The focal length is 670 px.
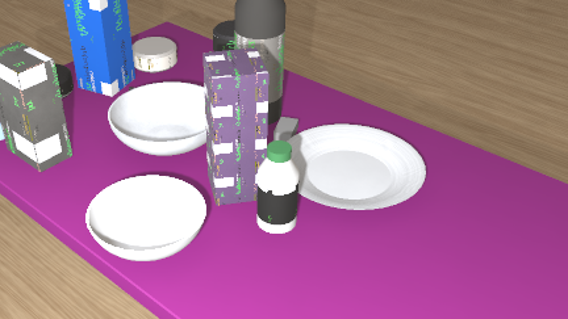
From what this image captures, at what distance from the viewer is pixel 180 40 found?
133.1cm

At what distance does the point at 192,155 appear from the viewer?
100.7 centimetres

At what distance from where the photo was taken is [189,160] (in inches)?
39.20

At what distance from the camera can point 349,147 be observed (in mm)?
1027

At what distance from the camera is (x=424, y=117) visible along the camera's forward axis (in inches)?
95.09

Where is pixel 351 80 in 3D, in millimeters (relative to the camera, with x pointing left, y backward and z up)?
(-256, -2621, 301)

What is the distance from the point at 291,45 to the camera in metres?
2.860

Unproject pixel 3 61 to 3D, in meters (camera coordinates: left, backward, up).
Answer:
(0.385, -0.894, 0.137)

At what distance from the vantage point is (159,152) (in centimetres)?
96.0

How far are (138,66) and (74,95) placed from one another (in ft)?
0.441

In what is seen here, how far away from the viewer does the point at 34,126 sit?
0.918 meters

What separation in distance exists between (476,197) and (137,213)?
46.4cm

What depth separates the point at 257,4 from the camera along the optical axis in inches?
38.18

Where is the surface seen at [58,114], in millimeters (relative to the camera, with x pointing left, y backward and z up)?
(325, -943, 65)

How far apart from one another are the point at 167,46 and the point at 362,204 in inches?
20.68
